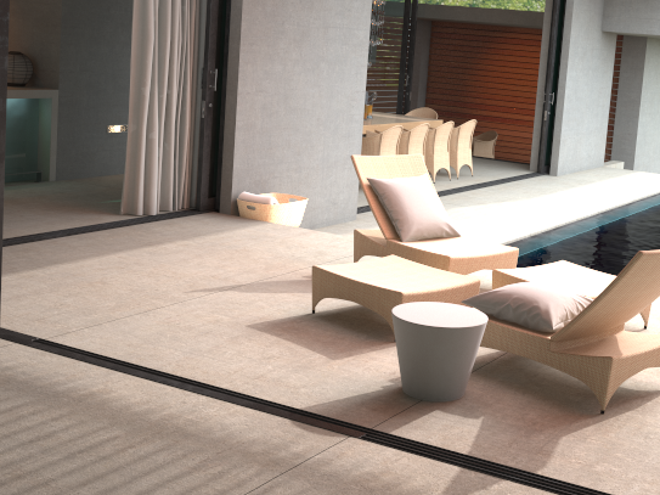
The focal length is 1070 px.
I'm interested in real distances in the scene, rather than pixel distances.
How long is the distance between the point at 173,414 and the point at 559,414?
5.90ft

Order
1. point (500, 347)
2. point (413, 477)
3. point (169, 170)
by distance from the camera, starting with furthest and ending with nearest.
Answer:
point (169, 170), point (500, 347), point (413, 477)

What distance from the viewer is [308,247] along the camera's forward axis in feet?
28.2

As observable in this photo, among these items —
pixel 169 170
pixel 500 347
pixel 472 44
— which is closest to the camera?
pixel 500 347

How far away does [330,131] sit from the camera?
431 inches

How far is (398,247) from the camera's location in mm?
7532

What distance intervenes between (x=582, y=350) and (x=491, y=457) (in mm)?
1069

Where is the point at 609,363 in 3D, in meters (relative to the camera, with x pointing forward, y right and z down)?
(5.08, 1.34, 0.55)

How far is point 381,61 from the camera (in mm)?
19035

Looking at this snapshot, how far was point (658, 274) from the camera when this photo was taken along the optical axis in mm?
5179

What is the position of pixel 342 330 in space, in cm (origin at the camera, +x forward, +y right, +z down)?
(634, 8, 48)

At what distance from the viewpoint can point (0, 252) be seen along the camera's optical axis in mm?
5639

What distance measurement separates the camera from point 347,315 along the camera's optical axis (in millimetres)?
6662

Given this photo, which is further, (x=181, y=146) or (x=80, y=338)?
(x=181, y=146)

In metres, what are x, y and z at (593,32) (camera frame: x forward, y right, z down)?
(17.12, 4.31, -3.52)

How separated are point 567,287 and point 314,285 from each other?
5.09 ft

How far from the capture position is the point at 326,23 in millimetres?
10560

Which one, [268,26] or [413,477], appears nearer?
[413,477]

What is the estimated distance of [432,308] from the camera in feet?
17.7

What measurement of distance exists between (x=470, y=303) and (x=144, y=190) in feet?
14.5

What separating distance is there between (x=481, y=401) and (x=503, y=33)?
17.4m

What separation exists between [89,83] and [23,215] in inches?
96.1

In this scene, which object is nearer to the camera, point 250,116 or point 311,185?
point 250,116
